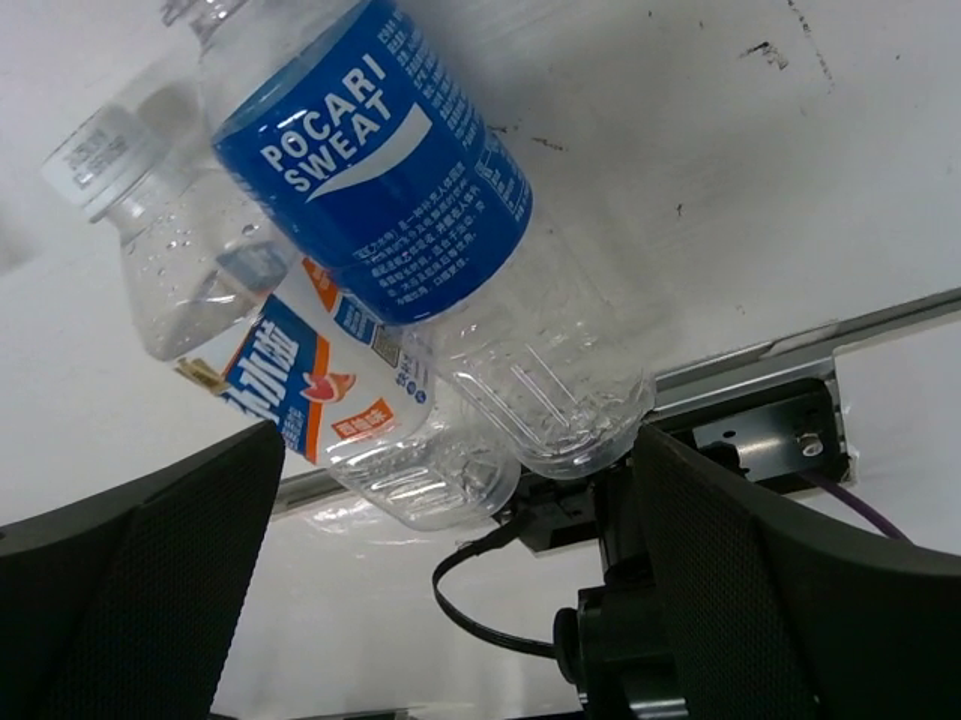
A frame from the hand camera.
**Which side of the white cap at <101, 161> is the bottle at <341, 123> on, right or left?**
Right

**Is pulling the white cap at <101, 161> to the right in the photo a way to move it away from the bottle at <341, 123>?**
No

